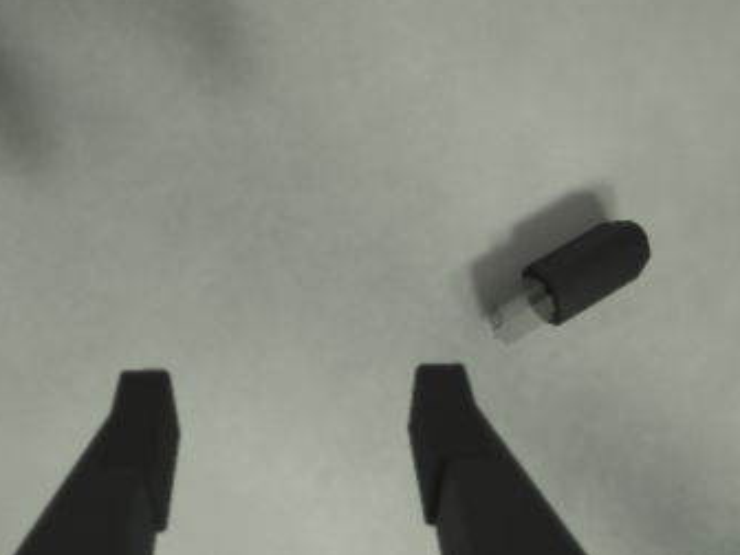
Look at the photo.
**Tell me the distance between the camera and the plug located at x=569, y=280. [mm]**
About 189 millimetres

**Tell me the distance between the camera and the point at x=366, y=236. [mm]**
About 177 millimetres

**Tell me the distance between the camera and the point at x=624, y=203. [mm]**
About 209 millimetres

**Tell me the distance between the camera and the point at x=340, y=318. [mm]**
About 179 millimetres

